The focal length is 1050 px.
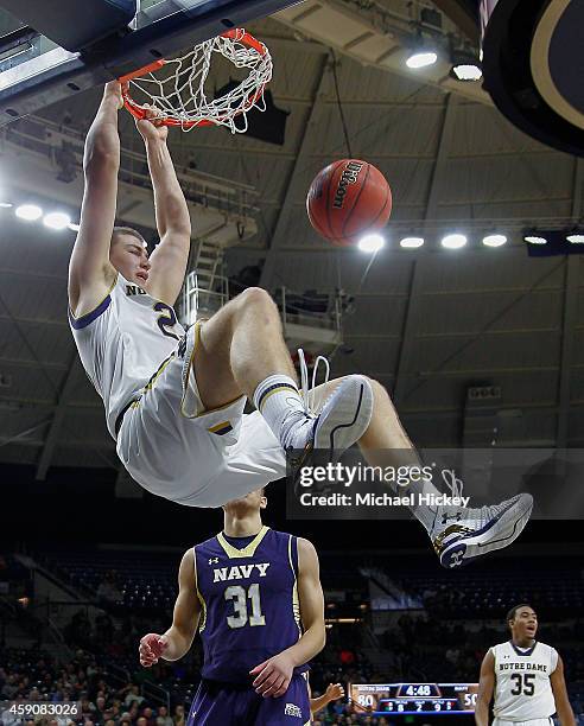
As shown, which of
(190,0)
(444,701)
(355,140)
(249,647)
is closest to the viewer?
(190,0)

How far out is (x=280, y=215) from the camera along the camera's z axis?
1961 cm

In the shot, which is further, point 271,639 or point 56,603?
point 56,603

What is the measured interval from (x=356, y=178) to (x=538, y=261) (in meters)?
16.0

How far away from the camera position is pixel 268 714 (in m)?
4.93

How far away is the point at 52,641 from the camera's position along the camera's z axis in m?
20.8

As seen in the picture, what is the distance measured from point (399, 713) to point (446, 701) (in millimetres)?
763

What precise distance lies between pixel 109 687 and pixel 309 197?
44.5 ft

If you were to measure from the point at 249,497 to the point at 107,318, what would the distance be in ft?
5.01

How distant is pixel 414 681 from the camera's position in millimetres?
19812

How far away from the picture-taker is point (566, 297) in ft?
70.0

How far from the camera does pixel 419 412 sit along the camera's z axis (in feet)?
79.6

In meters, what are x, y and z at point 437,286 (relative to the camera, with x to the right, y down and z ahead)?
(2.96, -1.56, 21.33)

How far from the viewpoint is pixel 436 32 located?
1398cm

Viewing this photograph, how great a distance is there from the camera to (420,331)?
72.9 ft

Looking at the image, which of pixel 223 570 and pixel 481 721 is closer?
pixel 223 570

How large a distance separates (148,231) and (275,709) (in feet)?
50.8

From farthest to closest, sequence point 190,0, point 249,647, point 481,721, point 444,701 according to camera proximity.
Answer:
1. point 444,701
2. point 481,721
3. point 249,647
4. point 190,0

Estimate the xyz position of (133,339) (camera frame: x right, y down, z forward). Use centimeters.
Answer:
(-67, -10, 443)

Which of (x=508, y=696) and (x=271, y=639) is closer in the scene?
(x=271, y=639)

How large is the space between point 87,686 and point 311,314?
7.52m

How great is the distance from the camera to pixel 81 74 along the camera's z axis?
395 centimetres

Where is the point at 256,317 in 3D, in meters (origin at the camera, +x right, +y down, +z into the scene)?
(-0.12, -0.16, 3.64)
